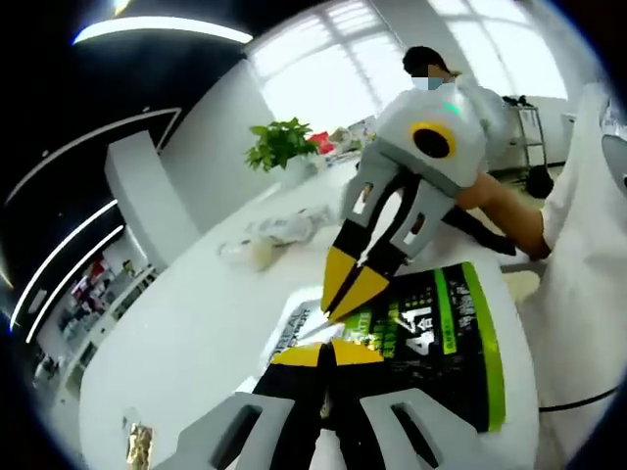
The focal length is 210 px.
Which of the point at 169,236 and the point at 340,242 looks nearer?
the point at 340,242

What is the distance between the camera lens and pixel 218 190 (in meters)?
2.81

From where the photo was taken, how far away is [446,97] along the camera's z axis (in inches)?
3.18

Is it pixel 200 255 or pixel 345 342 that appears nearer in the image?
pixel 345 342

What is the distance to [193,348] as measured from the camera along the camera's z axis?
0.19m

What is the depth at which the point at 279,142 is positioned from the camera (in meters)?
0.87

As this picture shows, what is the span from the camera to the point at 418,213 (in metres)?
0.14

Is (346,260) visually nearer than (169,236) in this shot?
Yes

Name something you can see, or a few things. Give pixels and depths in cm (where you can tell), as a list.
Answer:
- crinkled clear wrapper (279, 233)
- leafy green plant (279, 142): 87.2 cm
- smooth white table (196, 333): 21.5 cm
- white printed packet (292, 325): 16.1 cm

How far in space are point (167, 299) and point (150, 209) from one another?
8.812ft

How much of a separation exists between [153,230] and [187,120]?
1.80 m

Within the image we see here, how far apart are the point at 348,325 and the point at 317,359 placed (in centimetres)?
5.7

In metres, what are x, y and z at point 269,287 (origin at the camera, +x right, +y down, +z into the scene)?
(-0.064, 0.047, 0.237)

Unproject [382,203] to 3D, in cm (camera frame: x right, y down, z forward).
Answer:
(4.5, -3.4, 15.3)

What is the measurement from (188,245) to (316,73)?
284.0 cm

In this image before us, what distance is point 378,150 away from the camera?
0.467 feet

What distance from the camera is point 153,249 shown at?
2.19 metres

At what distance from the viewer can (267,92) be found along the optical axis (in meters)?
1.97
